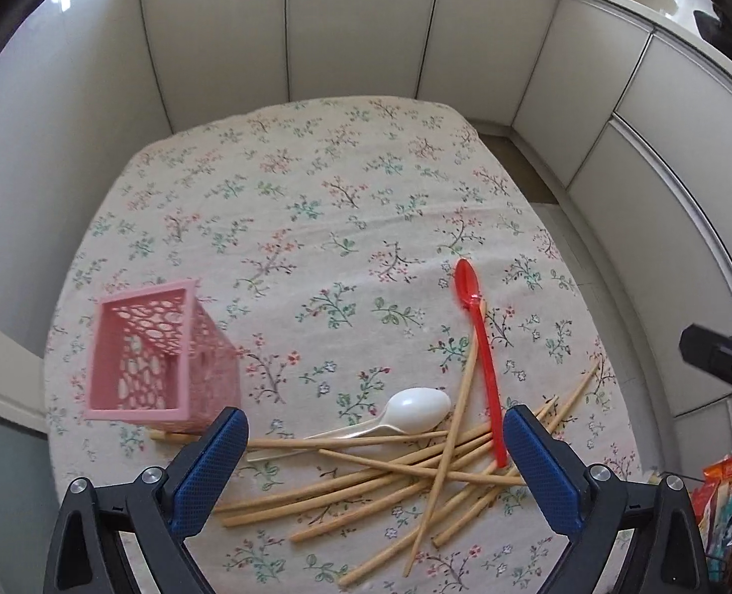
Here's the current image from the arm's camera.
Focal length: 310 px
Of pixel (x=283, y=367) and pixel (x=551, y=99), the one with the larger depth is pixel (x=551, y=99).
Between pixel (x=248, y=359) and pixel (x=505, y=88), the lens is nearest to pixel (x=248, y=359).
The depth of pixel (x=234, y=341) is 24.6 cm.
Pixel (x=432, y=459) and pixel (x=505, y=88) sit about 116.2 cm from each other.
